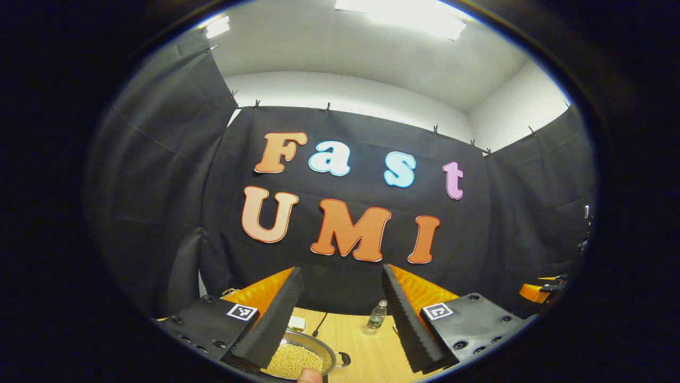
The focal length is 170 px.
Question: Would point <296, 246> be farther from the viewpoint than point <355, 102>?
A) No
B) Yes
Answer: A) No

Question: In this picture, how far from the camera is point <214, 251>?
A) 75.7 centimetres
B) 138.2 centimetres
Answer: A) 75.7 centimetres

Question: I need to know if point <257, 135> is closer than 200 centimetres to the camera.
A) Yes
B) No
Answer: A) Yes

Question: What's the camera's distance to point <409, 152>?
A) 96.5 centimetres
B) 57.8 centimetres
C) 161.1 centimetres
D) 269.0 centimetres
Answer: A) 96.5 centimetres

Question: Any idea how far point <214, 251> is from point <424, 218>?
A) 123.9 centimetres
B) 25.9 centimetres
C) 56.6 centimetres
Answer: A) 123.9 centimetres

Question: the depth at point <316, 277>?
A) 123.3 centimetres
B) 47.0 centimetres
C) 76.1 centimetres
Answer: C) 76.1 centimetres

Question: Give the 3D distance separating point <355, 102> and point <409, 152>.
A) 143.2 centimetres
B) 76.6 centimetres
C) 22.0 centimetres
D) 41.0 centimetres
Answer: B) 76.6 centimetres

